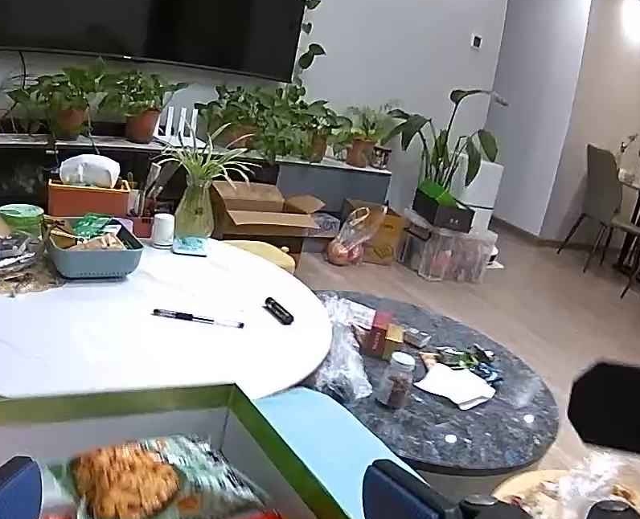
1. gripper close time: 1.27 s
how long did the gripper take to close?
1.27 s
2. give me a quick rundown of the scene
It's a living room with a white round table and a lower dark one, both holding assorted items like a pen, packets and plastic bags. Potted plants line a low cabinet under a wall-mounted TV, with cardboard boxes on the floor nearby. A packaged snack sits in an open box in the foreground, and there's a chair off to the right.
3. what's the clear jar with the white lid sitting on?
The dark, stone-patterned round table.
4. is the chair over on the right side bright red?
No, it's grey.
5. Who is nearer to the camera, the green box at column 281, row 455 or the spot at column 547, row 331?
the green box at column 281, row 455
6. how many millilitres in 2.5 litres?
2500 mL
